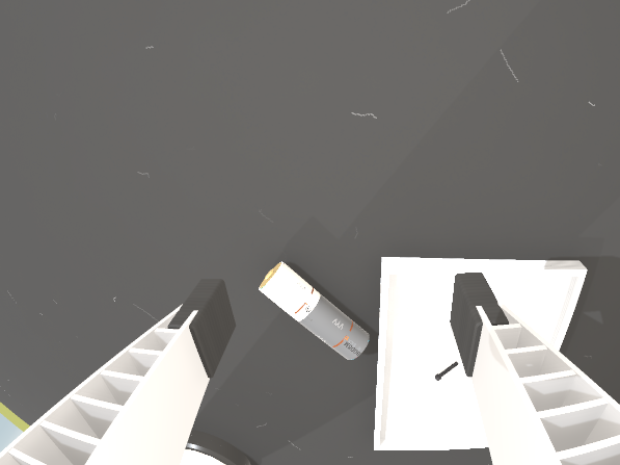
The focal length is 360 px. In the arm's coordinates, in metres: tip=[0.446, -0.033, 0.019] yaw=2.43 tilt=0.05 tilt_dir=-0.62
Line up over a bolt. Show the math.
Bolt: at (445, 371)
Where the gripper would land: (357, 204)
Error right in the picture ≈ 0.054 m
Error up in the picture ≈ -0.117 m
Picture right, in the arm's axes = (cos(yaw), sin(yaw)) = (cos(2.43), sin(2.43)) = (-0.757, 0.653)
Picture up, in the arm's axes = (-sin(yaw), cos(yaw)) = (-0.653, -0.757)
Move = error right * picture right + error up * picture up = 0.054 * (-0.757, 0.653) + (-0.117) * (-0.653, -0.757) = (0.036, 0.124) m
New position = tip + move = (0.446, -0.033) + (0.036, 0.124) = (0.482, 0.091) m
Distance to move = sqrt(0.036^2 + 0.124^2) = 0.129 m
Lined up to begin with (within 0.02 m)? 0.129 >= 0.02, so no
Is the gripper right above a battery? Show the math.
Battery: at (314, 311)
Where the gripper would land: (357, 204)
Error right in the picture ≈ -0.025 m
Error up in the picture ≈ -0.055 m
Picture right, in the arm's axes = (cos(yaw), sin(yaw)) = (cos(2.43), sin(2.43)) = (-0.757, 0.653)
Picture up, in the arm's axes = (-sin(yaw), cos(yaw)) = (-0.653, -0.757)
Move = error right * picture right + error up * picture up = -0.025 * (-0.757, 0.653) + (-0.055) * (-0.653, -0.757) = (0.055, 0.025) m
New position = tip + move = (0.446, -0.033) + (0.055, 0.025) = (0.501, -0.008) m
Distance to move = sqrt(0.055^2 + 0.025^2) = 0.060 m
Lined up (within 0.02 m)? 0.060 >= 0.02, so no
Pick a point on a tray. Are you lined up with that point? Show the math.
Tray: at (434, 350)
Where the gripper would land: (357, 204)
Error right in the picture ≈ 0.046 m
Error up in the picture ≈ -0.099 m
Picture right, in the arm's axes = (cos(yaw), sin(yaw)) = (cos(2.43), sin(2.43)) = (-0.757, 0.653)
Picture up, in the arm's axes = (-sin(yaw), cos(yaw)) = (-0.653, -0.757)
Move = error right * picture right + error up * picture up = 0.046 * (-0.757, 0.653) + (-0.099) * (-0.653, -0.757) = (0.030, 0.105) m
New position = tip + move = (0.446, -0.033) + (0.030, 0.105) = (0.476, 0.072) m
Distance to move = sqrt(0.030^2 + 0.105^2) = 0.109 m
Lined up (within 0.02 m)? 0.109 >= 0.02, so no
